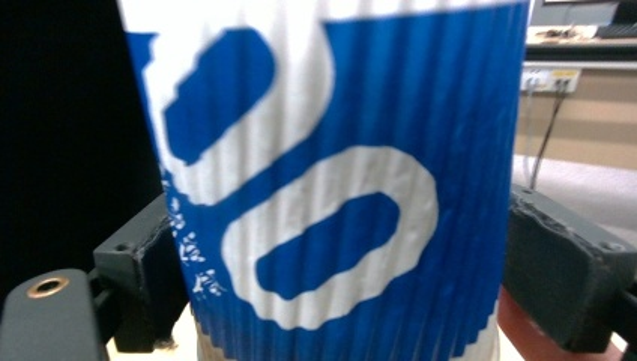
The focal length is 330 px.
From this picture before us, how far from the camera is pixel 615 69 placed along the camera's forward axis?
1050mm

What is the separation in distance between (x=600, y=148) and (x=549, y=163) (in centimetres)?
77.1

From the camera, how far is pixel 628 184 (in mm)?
1634

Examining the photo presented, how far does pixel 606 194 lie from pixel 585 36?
0.88m

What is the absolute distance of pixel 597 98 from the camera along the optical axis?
110.2 centimetres

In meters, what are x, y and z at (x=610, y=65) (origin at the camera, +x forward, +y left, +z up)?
(1.045, -0.947, 0.373)

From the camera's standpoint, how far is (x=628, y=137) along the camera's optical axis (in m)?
1.10

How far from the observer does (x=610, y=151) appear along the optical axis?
1.14 meters

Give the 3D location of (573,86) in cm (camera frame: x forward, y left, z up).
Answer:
(111.0, -88.0, 32.5)

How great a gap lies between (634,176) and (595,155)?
815 millimetres

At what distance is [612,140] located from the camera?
1.13m

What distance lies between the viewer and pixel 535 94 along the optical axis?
1.17m

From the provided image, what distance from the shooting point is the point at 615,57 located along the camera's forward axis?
75.4cm

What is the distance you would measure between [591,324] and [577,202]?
75.26 inches

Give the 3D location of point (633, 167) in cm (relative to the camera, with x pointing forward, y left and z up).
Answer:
(113.4, -110.7, 4.7)

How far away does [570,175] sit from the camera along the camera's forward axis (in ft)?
5.73
